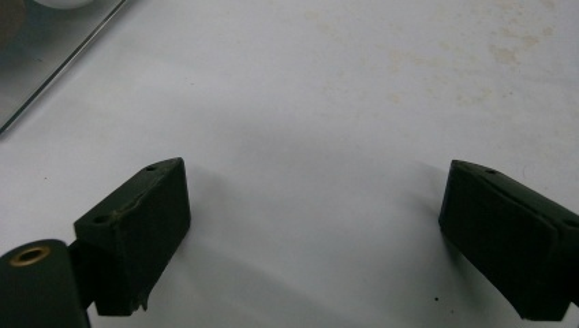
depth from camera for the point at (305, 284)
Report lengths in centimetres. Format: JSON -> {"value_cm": 11.8}
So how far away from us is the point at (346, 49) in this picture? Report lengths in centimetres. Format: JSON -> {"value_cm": 16.1}
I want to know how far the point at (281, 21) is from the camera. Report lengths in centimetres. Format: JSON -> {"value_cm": 17.1}
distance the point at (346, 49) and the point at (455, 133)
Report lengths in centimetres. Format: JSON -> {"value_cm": 7.1}
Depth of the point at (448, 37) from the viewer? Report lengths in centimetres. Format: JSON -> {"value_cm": 16.2}
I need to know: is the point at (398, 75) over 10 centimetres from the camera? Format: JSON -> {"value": true}
